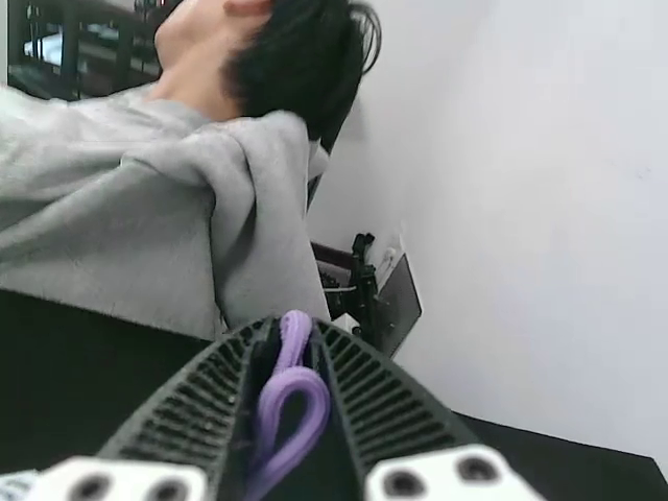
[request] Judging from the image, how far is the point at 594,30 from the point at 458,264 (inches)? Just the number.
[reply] 17.5
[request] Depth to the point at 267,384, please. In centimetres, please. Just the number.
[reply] 11.3
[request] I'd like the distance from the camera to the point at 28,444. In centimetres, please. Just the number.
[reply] 29.7
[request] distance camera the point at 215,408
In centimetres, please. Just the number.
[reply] 9.3
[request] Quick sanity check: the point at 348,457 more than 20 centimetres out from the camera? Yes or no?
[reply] no
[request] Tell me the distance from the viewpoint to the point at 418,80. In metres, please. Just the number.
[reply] 1.314
